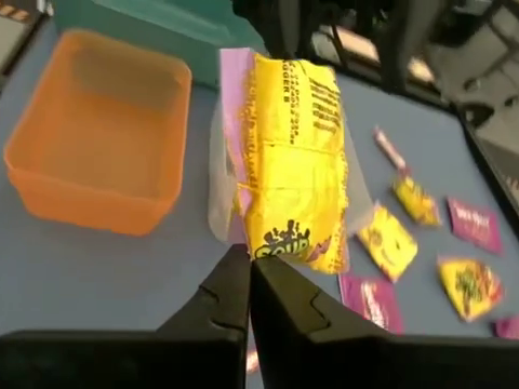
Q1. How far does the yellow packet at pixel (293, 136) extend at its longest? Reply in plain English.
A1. From one end to the other, the yellow packet at pixel (293, 136) is roughly 0.063 m.

